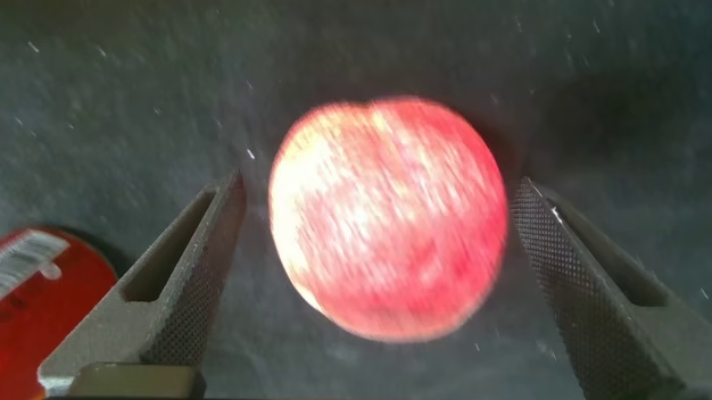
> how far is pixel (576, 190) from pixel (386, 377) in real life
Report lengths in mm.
The distance is about 130 millimeters.
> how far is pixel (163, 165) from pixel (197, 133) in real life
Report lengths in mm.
The distance is about 21 millimeters.
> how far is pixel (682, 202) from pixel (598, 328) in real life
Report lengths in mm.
The distance is about 93 millimeters.
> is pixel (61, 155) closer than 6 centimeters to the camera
no
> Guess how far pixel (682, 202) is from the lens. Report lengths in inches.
Estimated at 5.5 inches.
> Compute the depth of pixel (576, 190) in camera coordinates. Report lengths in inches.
Estimated at 5.5 inches.
